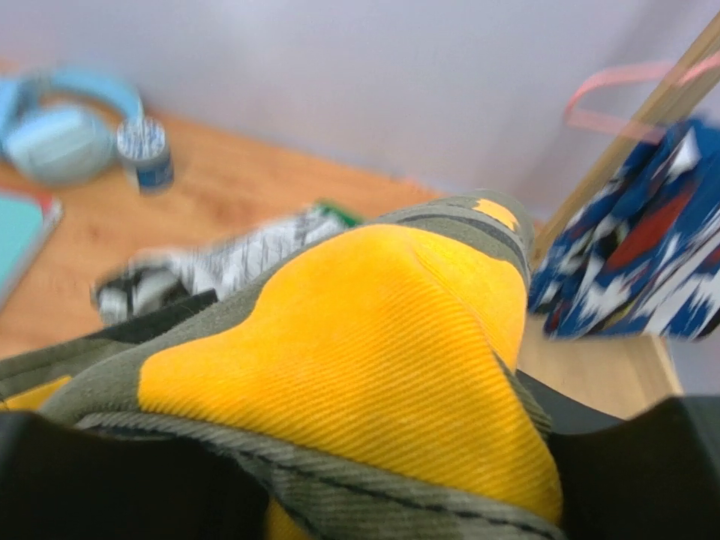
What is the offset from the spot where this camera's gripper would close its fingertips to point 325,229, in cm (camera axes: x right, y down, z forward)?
(-3.8, -5.7, 34.1)

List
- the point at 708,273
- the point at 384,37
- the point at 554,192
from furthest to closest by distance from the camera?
1. the point at 554,192
2. the point at 384,37
3. the point at 708,273

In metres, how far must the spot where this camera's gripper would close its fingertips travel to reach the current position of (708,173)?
0.39

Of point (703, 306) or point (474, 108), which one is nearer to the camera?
point (703, 306)

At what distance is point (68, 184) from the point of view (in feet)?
2.13

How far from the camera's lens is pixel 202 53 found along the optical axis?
26.18 inches

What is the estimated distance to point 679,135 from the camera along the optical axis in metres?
0.39

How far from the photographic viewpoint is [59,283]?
0.59 metres

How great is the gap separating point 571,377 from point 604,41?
0.43 m

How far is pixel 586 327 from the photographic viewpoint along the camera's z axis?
600mm

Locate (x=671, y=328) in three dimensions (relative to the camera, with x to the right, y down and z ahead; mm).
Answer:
(364, 69, 550)

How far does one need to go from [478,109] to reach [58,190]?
58.2 cm

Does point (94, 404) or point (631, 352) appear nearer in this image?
point (94, 404)

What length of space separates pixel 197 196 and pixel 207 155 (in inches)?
3.19

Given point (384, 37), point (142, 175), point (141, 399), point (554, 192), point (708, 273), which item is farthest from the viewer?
point (554, 192)

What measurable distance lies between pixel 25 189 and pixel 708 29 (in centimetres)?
80.2

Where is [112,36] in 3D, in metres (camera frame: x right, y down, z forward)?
(-0.340, -0.322, 0.668)

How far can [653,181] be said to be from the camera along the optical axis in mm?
432

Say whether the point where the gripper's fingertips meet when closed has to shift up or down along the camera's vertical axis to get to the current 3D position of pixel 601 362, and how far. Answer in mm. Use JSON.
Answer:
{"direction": "down", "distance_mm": 114}

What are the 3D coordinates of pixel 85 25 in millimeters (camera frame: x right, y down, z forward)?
(-372, -332, 660)

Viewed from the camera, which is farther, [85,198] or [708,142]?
[85,198]

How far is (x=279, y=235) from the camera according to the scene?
450 millimetres

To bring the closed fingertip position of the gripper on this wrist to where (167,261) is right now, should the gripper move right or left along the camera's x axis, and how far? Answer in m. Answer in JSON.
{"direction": "left", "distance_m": 0.139}

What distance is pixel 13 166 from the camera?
659 millimetres

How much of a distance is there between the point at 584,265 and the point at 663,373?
24.4 centimetres

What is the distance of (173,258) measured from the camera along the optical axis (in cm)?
34.6

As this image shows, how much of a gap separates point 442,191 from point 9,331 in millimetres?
621
